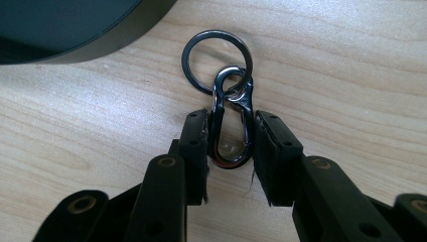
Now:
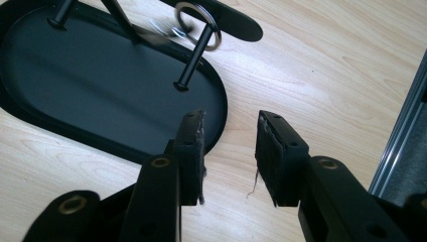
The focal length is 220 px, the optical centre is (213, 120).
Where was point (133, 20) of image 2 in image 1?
out of view
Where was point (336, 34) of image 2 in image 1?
out of view
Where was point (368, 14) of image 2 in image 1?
out of view
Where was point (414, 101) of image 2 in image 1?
out of view
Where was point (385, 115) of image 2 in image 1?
out of view
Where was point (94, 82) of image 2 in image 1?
out of view
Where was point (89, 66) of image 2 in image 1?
out of view
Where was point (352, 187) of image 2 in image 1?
on the gripper
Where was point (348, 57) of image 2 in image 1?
out of view
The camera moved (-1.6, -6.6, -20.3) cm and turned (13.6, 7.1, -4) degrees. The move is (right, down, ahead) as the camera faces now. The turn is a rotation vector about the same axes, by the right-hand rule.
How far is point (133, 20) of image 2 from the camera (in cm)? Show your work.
Match in image 1: out of view, so can't triangulate
Estimated depth ≈ 28.8 cm
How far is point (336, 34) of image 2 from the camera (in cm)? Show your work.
Match in image 1: out of view, so can't triangulate
Estimated depth ≈ 32.0 cm
